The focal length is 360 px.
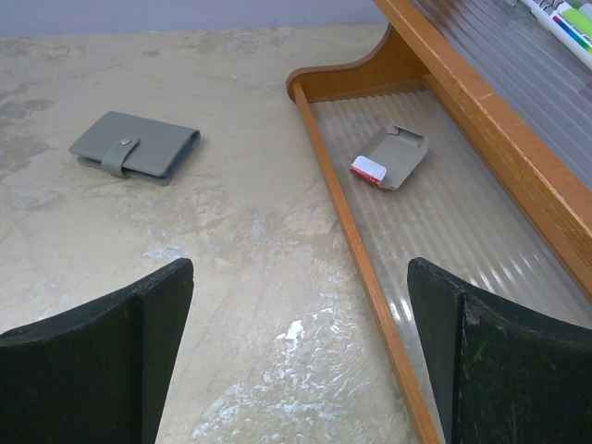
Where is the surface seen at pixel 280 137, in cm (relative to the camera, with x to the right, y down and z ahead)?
(-2.4, -9.8, 40.0)

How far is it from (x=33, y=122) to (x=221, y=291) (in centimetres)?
31.6

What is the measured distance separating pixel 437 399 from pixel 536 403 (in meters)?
0.057

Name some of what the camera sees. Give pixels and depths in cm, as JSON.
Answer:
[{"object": "small grey case", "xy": [388, 158], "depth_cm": 36.1}]

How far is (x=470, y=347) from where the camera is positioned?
0.095m

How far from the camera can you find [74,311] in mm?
93

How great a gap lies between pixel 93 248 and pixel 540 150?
32.2cm

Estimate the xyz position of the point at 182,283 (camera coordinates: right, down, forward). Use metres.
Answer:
(-0.045, 0.021, 0.136)

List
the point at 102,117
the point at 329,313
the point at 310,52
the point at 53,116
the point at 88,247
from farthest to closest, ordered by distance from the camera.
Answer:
the point at 310,52 > the point at 53,116 > the point at 102,117 > the point at 88,247 > the point at 329,313

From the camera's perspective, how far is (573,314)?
278 millimetres

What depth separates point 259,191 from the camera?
349 millimetres

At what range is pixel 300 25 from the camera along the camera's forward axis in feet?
1.886

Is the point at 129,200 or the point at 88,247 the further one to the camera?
the point at 129,200

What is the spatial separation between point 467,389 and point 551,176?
9.9 cm

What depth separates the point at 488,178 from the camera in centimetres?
36.5

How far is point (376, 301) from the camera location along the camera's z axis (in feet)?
0.824

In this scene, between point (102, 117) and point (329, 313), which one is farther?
point (102, 117)

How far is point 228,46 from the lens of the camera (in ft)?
1.728
